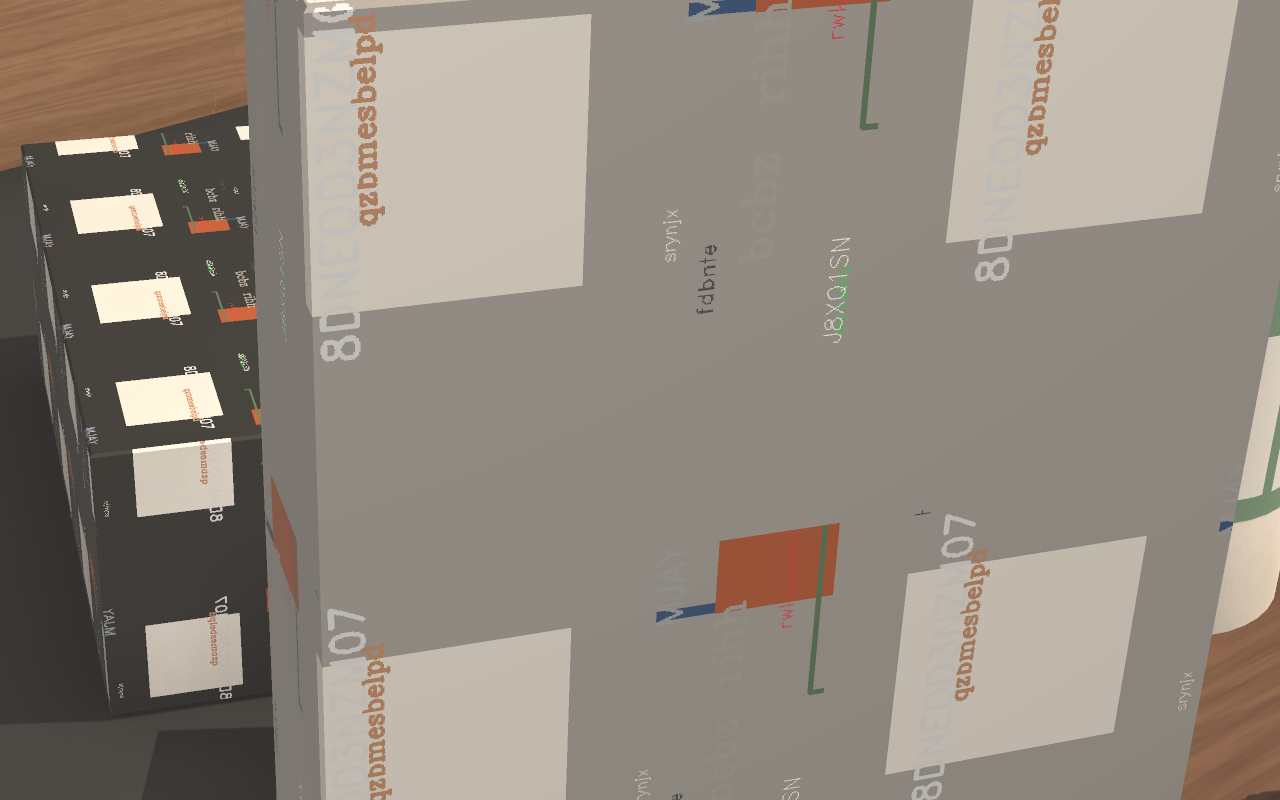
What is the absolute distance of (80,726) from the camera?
68.1cm

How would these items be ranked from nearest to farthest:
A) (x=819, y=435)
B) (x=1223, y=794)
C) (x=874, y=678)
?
1. (x=819, y=435)
2. (x=874, y=678)
3. (x=1223, y=794)

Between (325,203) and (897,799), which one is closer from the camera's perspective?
(325,203)

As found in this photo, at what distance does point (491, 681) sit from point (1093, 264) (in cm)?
13.9

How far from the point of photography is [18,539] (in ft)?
2.50

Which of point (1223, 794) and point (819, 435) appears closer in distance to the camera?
point (819, 435)

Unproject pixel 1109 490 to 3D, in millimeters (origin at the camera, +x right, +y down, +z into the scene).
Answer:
(95, 18, 496)

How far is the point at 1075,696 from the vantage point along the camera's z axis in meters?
0.52

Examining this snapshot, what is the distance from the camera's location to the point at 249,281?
28.75 inches

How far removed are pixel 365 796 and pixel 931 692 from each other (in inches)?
4.69

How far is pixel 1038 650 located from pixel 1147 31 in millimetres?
136

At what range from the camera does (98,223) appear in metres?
0.76

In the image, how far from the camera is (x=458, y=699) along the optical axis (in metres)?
0.47

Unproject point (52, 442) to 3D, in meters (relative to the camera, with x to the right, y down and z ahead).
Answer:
(-0.194, 0.014, 0.811)

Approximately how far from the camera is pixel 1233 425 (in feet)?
1.63

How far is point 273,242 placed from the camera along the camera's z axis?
0.45 metres

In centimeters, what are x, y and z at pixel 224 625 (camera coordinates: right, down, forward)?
(-11.5, 6.2, 68.0)

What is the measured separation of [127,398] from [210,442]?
33 mm

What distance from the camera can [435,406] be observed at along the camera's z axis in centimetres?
43.4

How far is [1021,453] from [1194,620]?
0.222 feet

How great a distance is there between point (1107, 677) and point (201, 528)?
0.26 metres

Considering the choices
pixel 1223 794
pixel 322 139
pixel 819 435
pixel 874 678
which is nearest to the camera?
pixel 322 139
